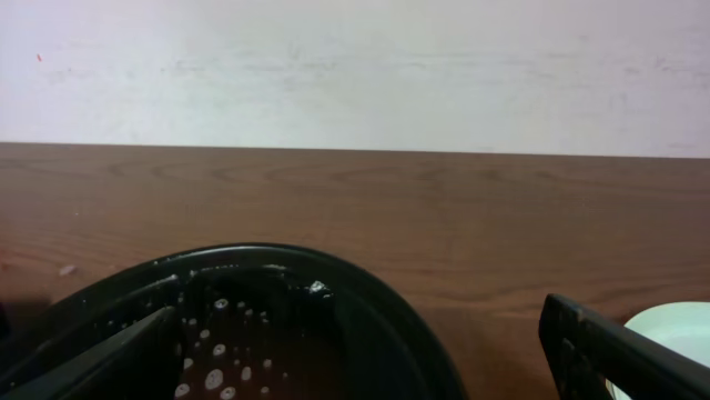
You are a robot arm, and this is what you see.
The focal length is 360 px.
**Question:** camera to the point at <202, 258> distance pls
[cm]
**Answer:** 31.9

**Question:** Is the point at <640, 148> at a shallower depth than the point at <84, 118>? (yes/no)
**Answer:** Yes.

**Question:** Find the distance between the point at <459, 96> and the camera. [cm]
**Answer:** 57.8

